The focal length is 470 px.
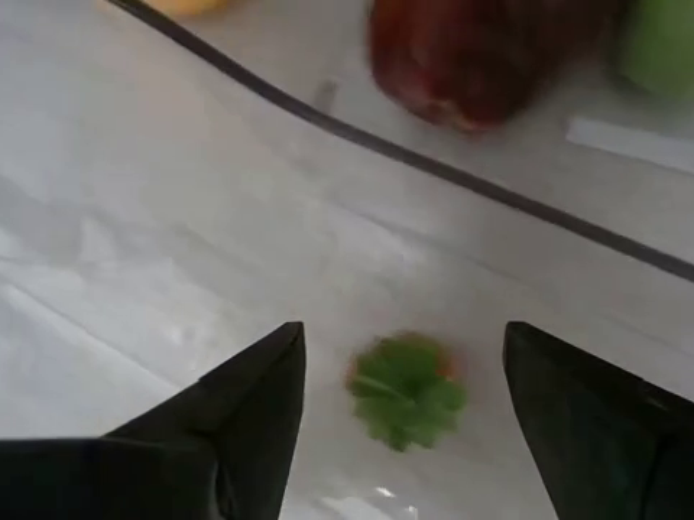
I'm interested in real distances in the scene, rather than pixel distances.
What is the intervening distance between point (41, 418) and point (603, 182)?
0.221 meters

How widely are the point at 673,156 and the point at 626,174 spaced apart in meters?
0.016

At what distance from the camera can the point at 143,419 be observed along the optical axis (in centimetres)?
6.4

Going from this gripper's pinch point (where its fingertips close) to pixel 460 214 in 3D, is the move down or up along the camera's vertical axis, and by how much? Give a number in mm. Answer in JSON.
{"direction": "up", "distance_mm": 36}

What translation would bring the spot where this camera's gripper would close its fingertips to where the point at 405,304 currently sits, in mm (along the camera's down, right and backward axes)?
(-5, 6, -49)

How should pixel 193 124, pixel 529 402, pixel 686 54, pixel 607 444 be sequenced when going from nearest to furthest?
1. pixel 607 444
2. pixel 529 402
3. pixel 686 54
4. pixel 193 124

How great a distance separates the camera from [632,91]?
15.7 centimetres

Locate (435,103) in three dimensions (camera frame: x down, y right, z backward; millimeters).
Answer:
(-44, 25, -131)

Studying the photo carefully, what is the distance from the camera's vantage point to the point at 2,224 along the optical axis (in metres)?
0.205

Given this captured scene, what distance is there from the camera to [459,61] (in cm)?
12.2

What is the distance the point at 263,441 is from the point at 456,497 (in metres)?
0.092

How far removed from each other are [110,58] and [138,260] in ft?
0.322

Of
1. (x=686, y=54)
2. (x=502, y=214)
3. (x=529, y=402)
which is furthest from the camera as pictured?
(x=502, y=214)

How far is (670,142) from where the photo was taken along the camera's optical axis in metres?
0.151

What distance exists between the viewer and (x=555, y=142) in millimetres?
160

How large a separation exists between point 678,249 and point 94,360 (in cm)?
20.8

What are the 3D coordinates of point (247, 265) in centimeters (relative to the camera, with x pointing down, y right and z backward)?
(0.2, -3.6, -17.5)

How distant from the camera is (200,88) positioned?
0.198 m

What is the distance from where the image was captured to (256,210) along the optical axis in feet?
0.588

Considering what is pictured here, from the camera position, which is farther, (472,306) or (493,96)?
(472,306)

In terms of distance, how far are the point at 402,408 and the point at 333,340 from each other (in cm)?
4.3

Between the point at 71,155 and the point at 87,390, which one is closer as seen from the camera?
the point at 87,390

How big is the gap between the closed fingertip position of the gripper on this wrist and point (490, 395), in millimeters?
54

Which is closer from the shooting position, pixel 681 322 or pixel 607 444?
pixel 607 444

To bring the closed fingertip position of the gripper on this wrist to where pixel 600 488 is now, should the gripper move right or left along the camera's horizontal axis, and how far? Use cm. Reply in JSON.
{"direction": "right", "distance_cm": 2.4}

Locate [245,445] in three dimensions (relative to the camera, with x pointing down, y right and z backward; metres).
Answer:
(0.027, -0.015, -0.068)

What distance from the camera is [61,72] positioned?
0.715ft
